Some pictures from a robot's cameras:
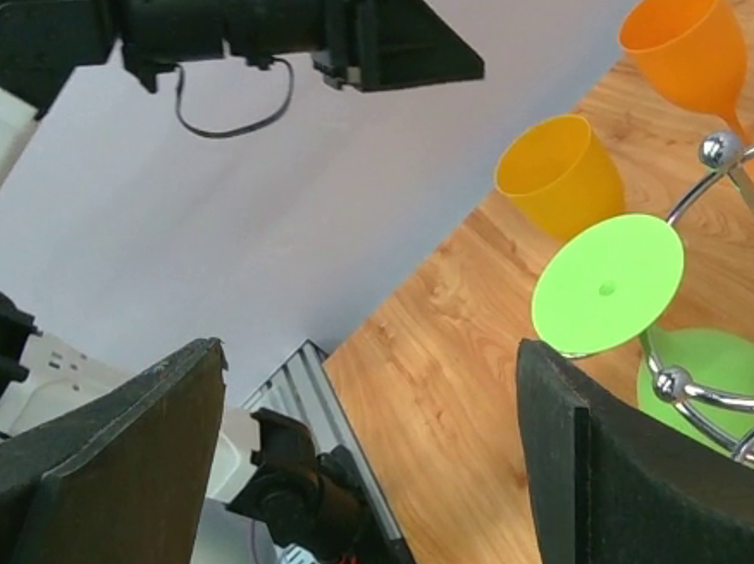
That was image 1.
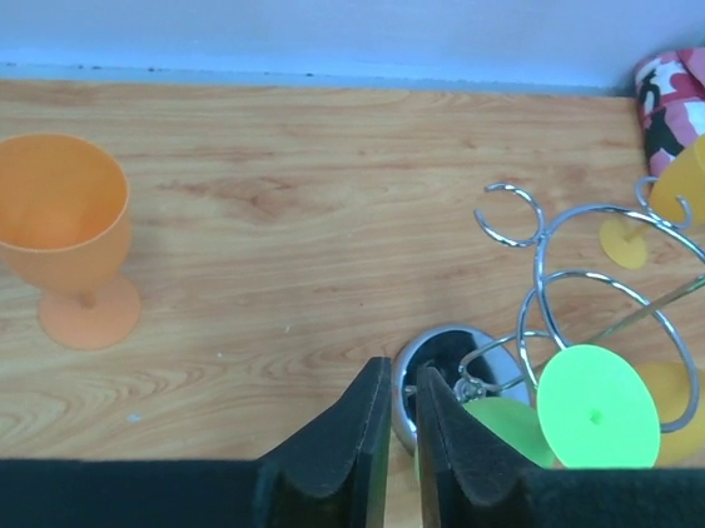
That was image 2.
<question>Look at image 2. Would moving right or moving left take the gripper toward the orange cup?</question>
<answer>left</answer>
